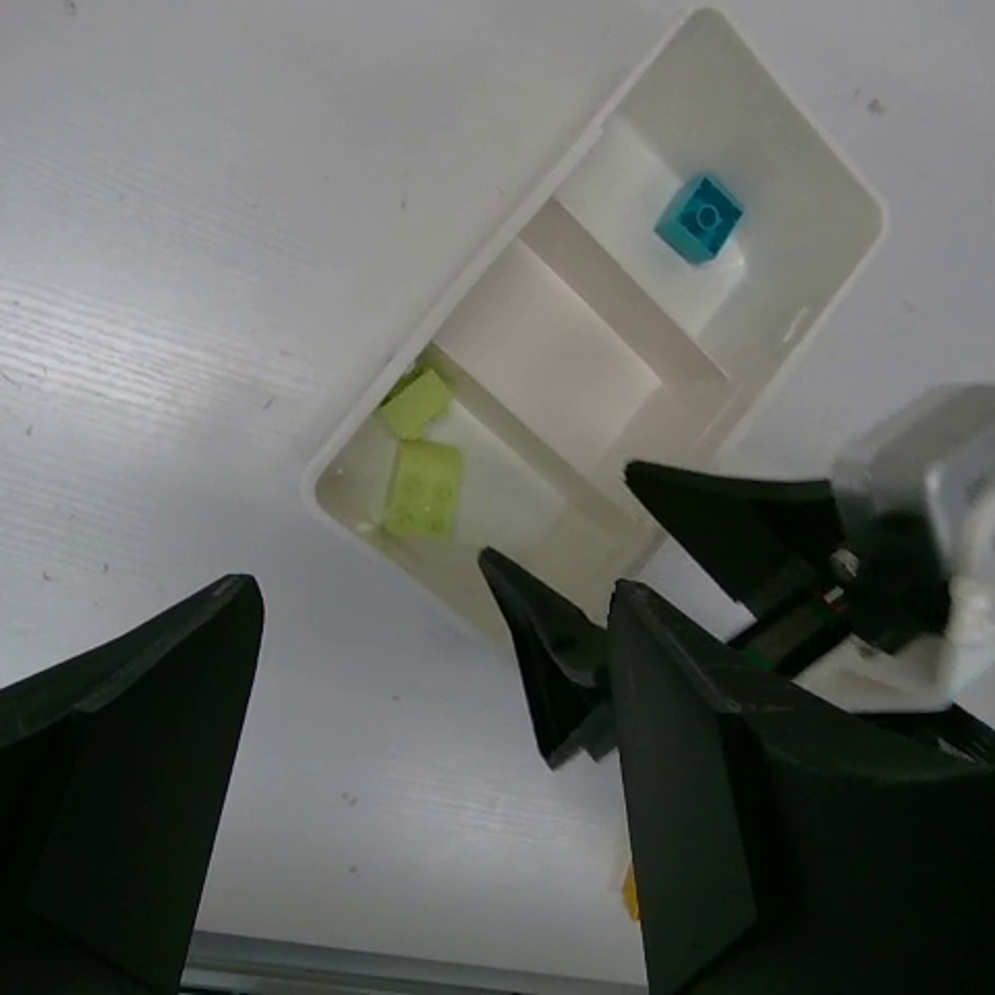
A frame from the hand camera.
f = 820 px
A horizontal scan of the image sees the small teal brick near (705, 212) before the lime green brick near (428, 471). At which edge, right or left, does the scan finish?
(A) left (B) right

A

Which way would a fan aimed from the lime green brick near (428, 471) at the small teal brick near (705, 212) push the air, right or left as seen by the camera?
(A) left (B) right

B

